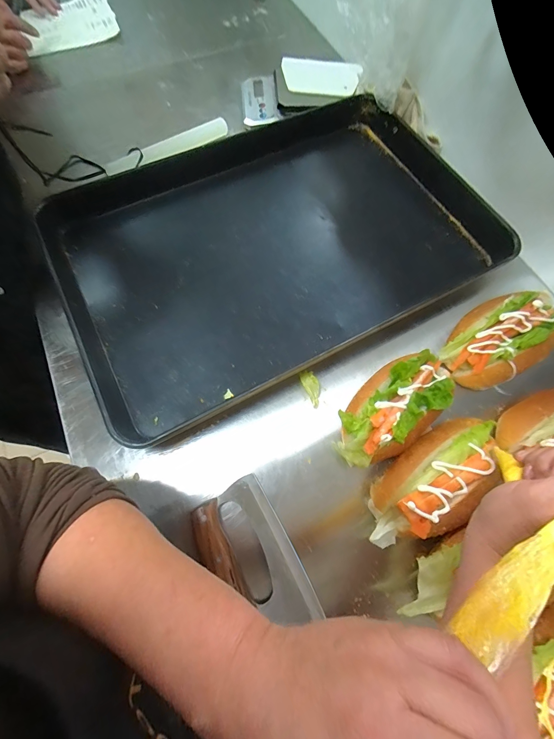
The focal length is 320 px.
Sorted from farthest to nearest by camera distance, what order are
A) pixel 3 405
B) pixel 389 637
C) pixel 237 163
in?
pixel 237 163 > pixel 3 405 > pixel 389 637

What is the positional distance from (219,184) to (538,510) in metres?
0.586

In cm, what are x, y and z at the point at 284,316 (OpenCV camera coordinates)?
(1.1, -7.5, 44.6)

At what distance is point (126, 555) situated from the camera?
204 mm

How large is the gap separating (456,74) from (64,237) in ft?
2.107

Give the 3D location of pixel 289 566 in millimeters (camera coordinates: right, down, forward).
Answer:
(13, 206, 333)

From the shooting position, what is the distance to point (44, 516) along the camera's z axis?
0.678 feet

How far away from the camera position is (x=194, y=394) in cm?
40.4

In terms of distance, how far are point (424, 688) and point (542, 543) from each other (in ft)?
0.346

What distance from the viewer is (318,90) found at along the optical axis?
0.603 metres

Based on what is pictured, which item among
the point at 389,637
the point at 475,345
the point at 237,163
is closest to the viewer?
the point at 389,637

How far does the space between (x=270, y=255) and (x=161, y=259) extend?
0.163m

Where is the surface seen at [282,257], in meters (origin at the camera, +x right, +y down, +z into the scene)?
(0.009, -0.173, 0.486)

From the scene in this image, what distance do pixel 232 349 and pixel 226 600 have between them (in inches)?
11.31

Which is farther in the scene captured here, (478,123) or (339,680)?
(478,123)

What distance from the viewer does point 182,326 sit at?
1.443 feet

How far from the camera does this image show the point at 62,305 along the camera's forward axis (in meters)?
0.437

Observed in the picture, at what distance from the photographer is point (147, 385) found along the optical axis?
1.330 ft

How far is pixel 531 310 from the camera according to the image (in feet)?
1.275

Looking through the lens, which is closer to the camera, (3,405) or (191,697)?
(191,697)

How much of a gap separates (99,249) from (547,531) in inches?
23.12

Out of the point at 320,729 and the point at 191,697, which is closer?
the point at 320,729

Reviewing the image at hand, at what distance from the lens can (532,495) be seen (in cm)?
21.1
